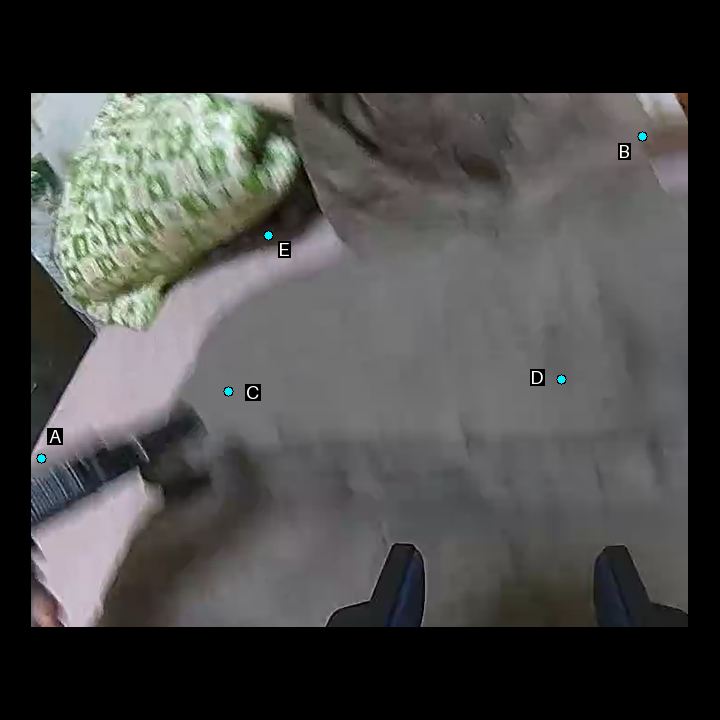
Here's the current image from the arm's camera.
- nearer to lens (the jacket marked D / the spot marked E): the jacket marked D
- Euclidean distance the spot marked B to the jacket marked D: 23.2 cm
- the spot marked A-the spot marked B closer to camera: the spot marked B
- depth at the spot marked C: 34.7 cm
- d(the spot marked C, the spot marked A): 58.0 cm
